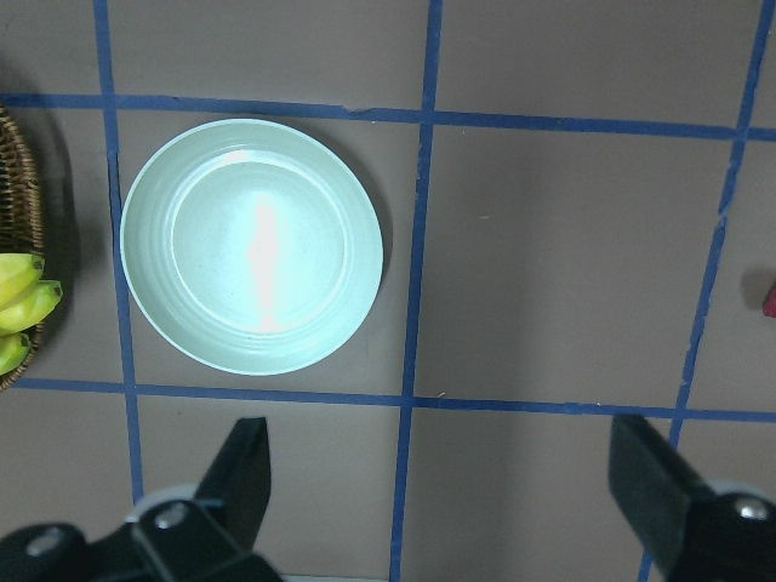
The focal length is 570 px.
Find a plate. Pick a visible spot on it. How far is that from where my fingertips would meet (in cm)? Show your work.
Where the fingertips would meet: pixel (438, 427), depth ~ 15.9 cm
Plate: pixel (251, 243), depth ~ 44.9 cm
Ahead = object depth - fingertip depth = 44.9 - 15.9 = 29.0 cm
Right of the fingertips ~ -12.7 cm
Down from the fingertips ~ -7.5 cm
Straight-line distance = sqrt(ahead**2 + right**2 + down**2) = sqrt(29.0**2 + (-12.7)**2 + (-7.5)**2) = 32.5 cm
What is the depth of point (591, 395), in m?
0.493
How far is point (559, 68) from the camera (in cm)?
41.9
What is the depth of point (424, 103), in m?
0.425
